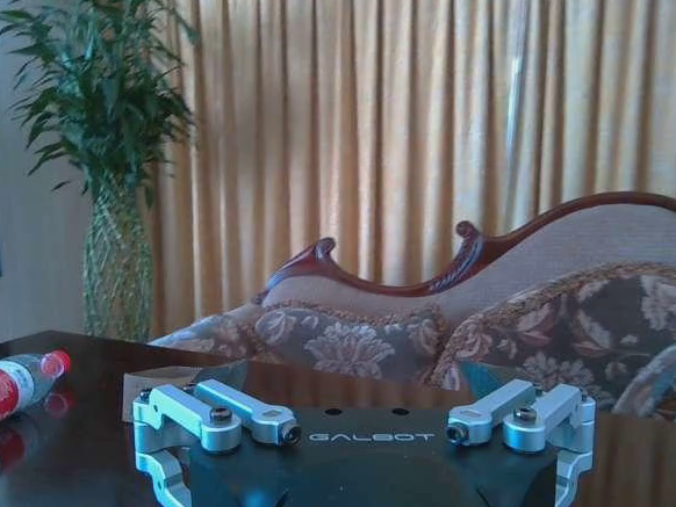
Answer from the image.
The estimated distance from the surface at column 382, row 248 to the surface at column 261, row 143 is 0.89m.
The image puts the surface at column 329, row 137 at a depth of 2.39m.
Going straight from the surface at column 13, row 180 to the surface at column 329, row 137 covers 1.72m.
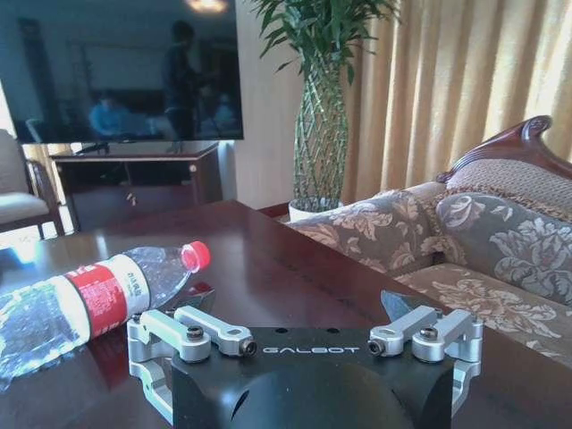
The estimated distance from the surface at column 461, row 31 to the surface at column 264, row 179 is 1.60m.
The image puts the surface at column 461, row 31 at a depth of 1.85m.
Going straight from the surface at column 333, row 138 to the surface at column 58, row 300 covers 1.77m.
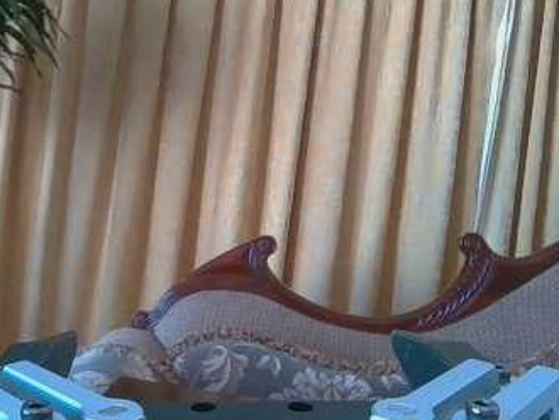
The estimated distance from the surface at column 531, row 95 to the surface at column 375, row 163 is 0.57m.
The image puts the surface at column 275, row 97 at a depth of 2.38m.
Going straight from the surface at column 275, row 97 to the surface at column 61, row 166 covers 0.82m.
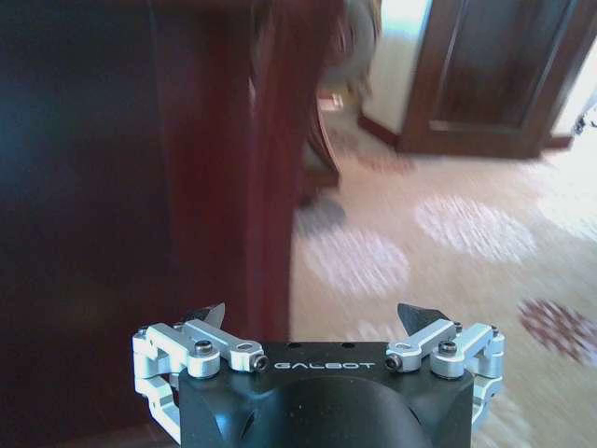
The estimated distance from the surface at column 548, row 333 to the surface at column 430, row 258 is 0.36m.
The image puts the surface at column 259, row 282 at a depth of 0.53m.
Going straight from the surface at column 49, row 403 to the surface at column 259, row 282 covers 0.36m.
